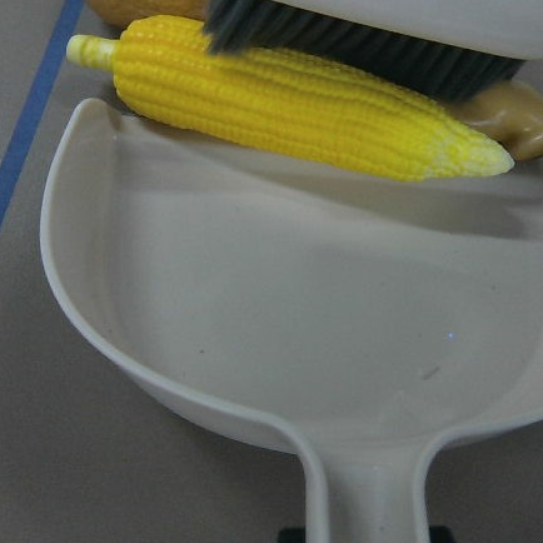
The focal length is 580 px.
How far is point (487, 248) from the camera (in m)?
0.275
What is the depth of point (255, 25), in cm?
23.4
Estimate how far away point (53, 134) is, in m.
0.283
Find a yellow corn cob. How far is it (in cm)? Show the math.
Pixel: (294, 104)
Edges: (72, 40), (509, 169)
Span in the image = √((509 - 72)² + (169 - 40)²) = 456 px
Physical span ≈ 20.4 cm
Depth = focal length × physical span / span in the image = 580 × 20.4 / 456 = 25.9 cm
